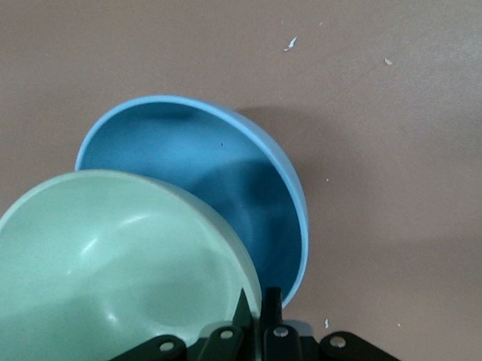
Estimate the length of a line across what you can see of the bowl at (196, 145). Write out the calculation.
Actual span ~ 12.1 cm
Edges: (111, 110), (307, 239)
Span in the image = sqrt((307 - 111)**2 + (239 - 110)**2) = 235 px
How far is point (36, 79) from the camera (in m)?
0.240
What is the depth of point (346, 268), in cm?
22.7
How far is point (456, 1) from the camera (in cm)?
19.1
